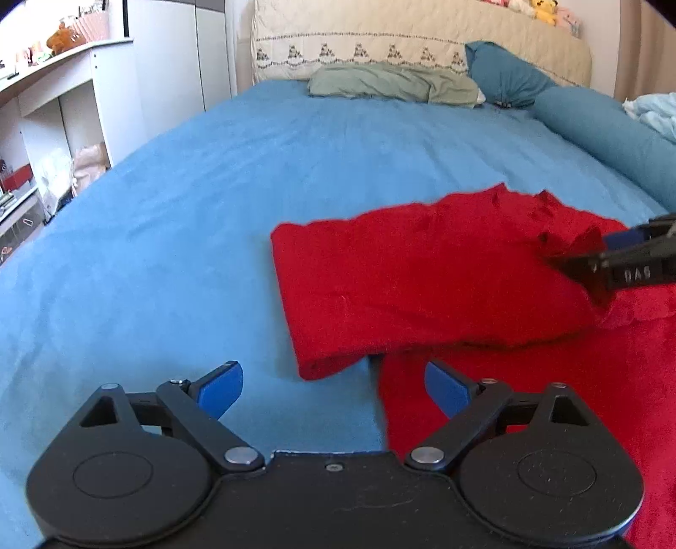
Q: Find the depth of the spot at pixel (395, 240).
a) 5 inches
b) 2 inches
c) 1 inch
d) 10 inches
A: d)
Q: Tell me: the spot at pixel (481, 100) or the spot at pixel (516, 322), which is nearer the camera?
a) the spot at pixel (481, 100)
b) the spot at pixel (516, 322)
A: b)
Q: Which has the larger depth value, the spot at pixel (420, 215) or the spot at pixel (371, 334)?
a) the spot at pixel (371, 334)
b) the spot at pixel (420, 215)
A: b)
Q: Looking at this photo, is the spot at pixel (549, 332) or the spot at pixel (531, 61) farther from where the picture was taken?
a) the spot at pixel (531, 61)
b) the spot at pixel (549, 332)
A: a)
